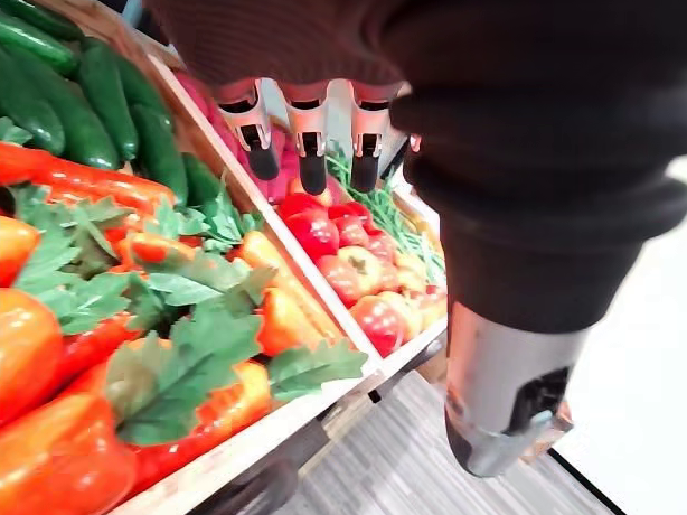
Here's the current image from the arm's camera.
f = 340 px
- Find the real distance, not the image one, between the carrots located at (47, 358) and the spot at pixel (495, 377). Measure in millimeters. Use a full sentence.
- The actual distance between the carrots located at (47, 358) and the spot at pixel (495, 377) is close to 154 mm.
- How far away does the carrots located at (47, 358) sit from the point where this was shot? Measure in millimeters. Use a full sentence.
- Measured from the camera, the carrots located at (47, 358) are 126 mm away.
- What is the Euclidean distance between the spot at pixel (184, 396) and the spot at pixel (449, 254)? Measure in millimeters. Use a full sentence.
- As the crow flies, the spot at pixel (184, 396) to the spot at pixel (449, 254) is 120 mm.
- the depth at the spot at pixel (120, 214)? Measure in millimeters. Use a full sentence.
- The picture puts the spot at pixel (120, 214) at a depth of 234 mm.
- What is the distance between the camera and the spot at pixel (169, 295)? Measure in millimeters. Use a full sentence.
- The spot at pixel (169, 295) appears at a camera distance of 193 mm.
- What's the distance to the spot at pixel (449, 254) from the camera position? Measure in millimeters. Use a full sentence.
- Seen from the camera, the spot at pixel (449, 254) lies at a depth of 77 mm.
